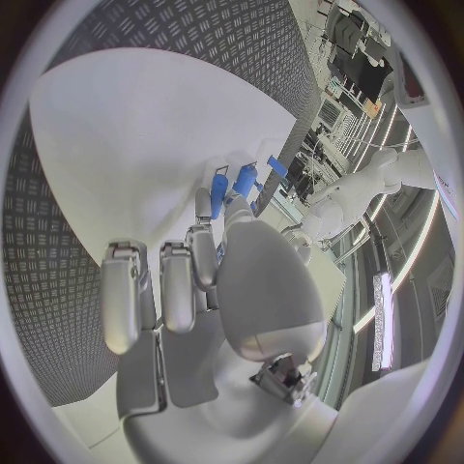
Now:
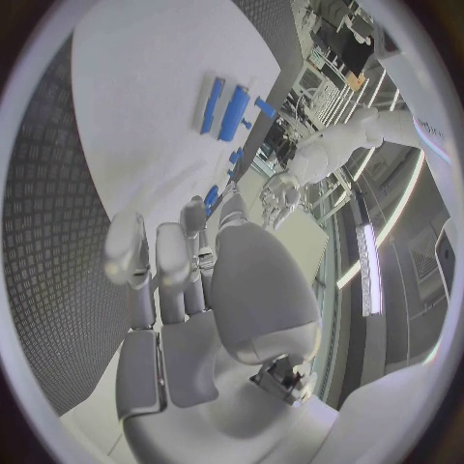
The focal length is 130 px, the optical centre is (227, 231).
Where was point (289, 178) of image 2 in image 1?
[302, 234]
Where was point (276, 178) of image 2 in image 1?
[290, 232]
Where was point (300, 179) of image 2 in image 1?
[313, 237]
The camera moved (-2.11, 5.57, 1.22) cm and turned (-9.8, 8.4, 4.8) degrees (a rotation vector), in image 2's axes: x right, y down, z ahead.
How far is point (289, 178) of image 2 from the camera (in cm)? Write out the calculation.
In image 1: (302, 234)
Lens distortion: too large to triangulate
Depth by eye ~ 33.5 cm
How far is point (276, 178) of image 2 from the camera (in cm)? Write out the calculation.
In image 1: (290, 232)
Lens distortion: too large to triangulate
Depth by eye ~ 34.7 cm
